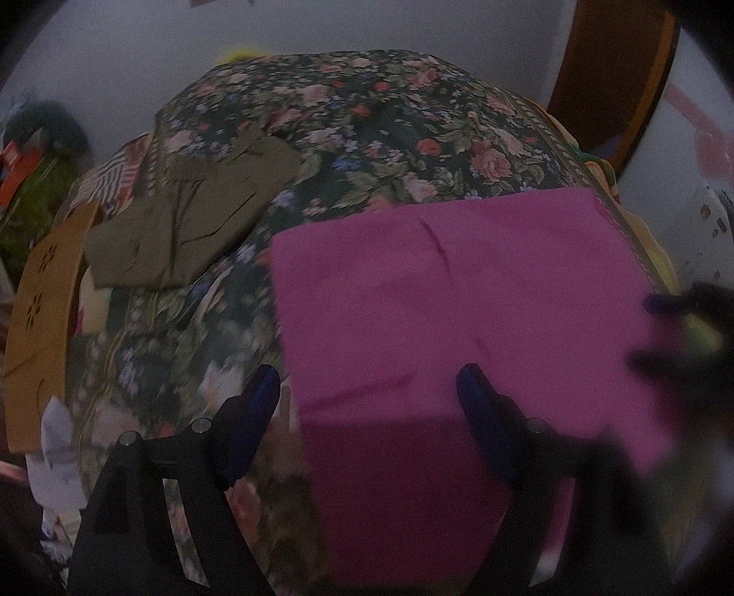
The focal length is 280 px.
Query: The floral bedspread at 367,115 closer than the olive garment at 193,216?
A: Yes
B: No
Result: A: Yes
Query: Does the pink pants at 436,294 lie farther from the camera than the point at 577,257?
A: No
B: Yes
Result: A: No
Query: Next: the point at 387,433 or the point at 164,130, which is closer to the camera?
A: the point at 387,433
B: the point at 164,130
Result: A: the point at 387,433
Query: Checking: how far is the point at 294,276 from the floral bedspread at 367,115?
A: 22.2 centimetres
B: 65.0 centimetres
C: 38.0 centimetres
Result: A: 22.2 centimetres
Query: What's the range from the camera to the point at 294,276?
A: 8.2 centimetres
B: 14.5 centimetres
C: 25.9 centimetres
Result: B: 14.5 centimetres
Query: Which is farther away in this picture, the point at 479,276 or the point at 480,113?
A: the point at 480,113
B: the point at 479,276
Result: A: the point at 480,113
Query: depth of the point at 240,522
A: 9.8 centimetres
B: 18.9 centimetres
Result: A: 9.8 centimetres
